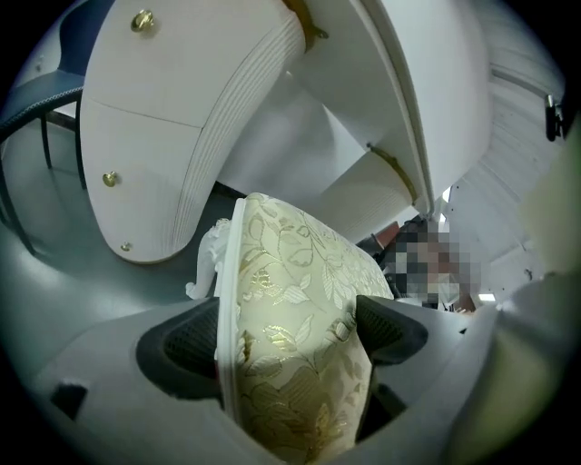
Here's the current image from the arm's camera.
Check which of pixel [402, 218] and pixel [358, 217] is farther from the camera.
pixel [402, 218]

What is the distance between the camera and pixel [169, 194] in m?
0.224 m

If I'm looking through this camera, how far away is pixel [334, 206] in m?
0.518 m

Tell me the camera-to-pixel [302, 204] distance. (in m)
0.968 m

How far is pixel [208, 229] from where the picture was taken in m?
0.604 m

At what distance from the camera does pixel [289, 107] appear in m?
0.504 m

